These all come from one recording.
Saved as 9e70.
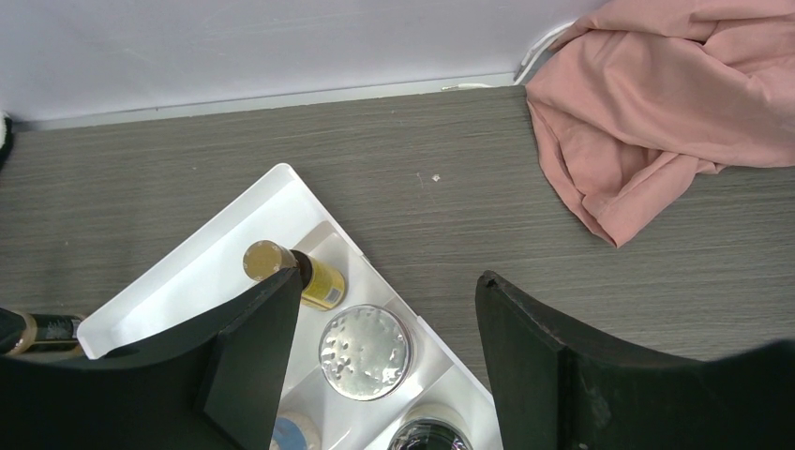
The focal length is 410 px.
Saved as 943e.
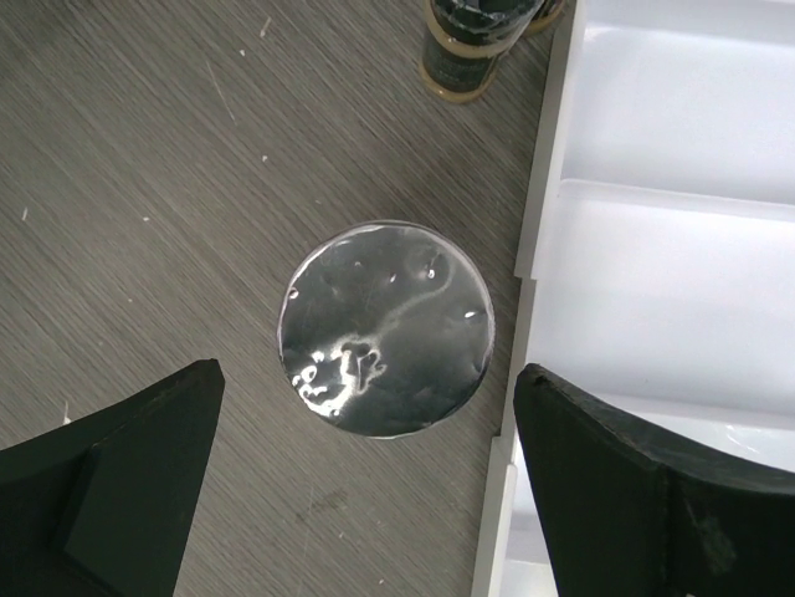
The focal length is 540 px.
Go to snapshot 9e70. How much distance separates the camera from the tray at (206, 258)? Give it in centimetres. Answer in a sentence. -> The camera is 44.0 cm from the tray at (206, 258).
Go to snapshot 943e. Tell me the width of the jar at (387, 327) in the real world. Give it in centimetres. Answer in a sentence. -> My estimate is 5.6 cm.
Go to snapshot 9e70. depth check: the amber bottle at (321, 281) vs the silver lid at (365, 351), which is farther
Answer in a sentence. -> That's the amber bottle.
